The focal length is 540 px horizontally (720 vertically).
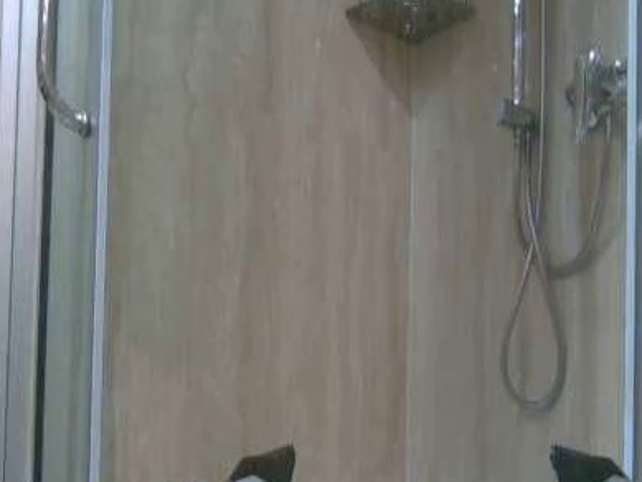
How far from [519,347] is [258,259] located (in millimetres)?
575

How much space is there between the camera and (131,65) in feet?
3.581

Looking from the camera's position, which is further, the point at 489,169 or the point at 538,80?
the point at 489,169

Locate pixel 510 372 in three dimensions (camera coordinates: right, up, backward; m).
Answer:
(0.405, -0.209, -1.102)

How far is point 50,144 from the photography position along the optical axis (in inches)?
24.84

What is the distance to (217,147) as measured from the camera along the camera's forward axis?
116.5cm

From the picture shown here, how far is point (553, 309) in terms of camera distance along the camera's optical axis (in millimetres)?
1025

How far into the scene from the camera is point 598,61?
868 millimetres

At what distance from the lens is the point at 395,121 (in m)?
1.404

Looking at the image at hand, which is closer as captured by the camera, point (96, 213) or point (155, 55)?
point (96, 213)

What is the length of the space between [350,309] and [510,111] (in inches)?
20.21

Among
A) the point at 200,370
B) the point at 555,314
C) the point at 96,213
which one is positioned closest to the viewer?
the point at 96,213

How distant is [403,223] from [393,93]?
253mm

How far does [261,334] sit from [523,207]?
597 millimetres

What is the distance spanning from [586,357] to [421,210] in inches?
21.03

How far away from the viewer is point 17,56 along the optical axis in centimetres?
95.6

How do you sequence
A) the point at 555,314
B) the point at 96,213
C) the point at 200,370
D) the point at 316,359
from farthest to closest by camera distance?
the point at 316,359
the point at 200,370
the point at 555,314
the point at 96,213

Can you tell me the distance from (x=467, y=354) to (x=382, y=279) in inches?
10.48

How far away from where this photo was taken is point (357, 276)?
1326 mm

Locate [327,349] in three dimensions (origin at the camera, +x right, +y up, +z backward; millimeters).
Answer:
(19, -191, -1278)

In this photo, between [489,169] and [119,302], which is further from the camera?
[489,169]

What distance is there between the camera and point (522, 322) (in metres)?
1.086

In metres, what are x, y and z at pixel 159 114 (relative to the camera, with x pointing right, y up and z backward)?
(-0.306, 0.181, -1.111)
